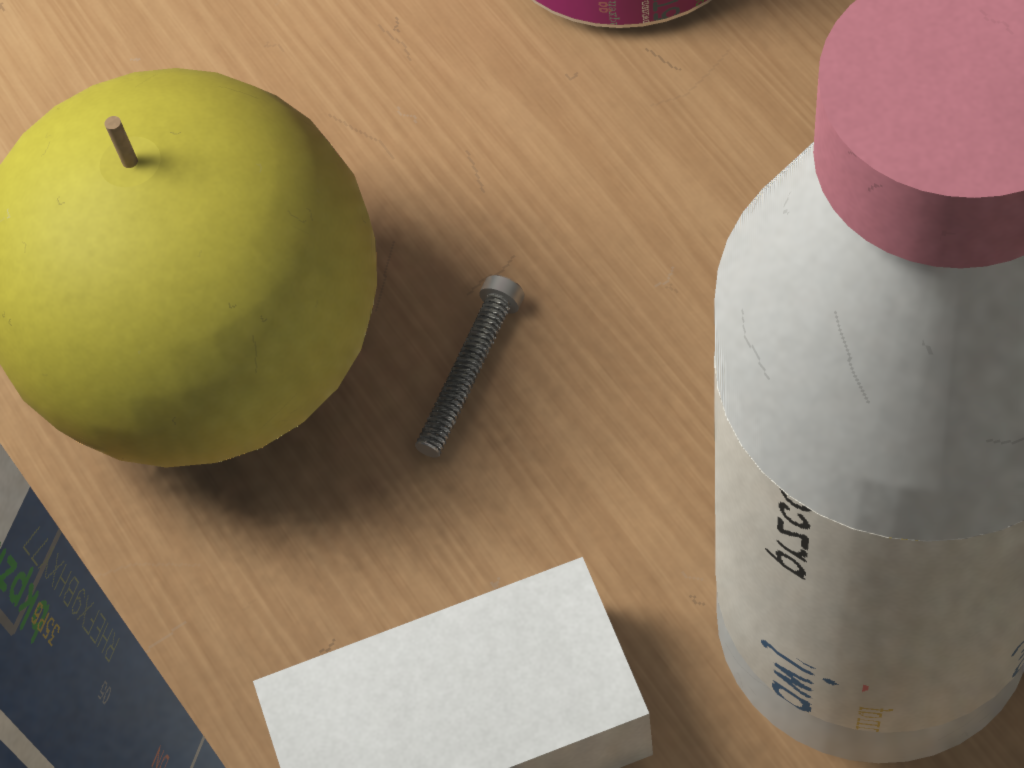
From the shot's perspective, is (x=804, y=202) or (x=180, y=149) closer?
(x=804, y=202)

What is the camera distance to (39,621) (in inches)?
8.04

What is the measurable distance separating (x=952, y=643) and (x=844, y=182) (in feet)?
0.297

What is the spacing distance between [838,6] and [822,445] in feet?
0.595

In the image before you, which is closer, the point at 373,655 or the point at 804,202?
the point at 804,202

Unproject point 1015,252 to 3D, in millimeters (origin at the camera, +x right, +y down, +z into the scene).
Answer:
(52, -14, 204)

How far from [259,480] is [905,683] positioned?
0.124 meters

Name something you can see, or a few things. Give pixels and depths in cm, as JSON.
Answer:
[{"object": "block", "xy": [470, 688], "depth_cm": 30.4}]

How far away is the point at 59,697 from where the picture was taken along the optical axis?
21.3 cm

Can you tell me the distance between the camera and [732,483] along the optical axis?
0.859 ft

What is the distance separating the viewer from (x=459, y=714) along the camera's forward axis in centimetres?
30.3

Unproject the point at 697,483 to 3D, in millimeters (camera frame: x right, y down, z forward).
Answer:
(32, 17, 340)

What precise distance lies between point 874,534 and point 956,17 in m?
0.067

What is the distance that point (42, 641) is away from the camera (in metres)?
0.206

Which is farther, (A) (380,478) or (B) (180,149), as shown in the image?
(A) (380,478)

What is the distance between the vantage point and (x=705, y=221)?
1.201 ft

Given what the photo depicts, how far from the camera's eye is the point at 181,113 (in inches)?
12.31

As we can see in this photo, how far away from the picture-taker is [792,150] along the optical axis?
1.220 feet
